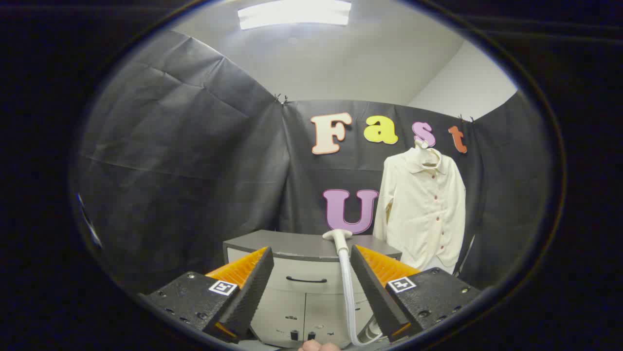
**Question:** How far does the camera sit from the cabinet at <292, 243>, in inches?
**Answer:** ~19.2 inches.

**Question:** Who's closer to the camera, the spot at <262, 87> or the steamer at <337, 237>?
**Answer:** The steamer at <337, 237>.

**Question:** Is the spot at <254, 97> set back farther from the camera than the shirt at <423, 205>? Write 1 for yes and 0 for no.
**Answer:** 1

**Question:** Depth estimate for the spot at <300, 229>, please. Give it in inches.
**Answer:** ~35.0 inches.

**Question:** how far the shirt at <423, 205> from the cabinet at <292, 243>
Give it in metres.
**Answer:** ~0.511 metres.

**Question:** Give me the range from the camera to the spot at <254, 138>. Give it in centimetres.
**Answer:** ~76.2 centimetres.

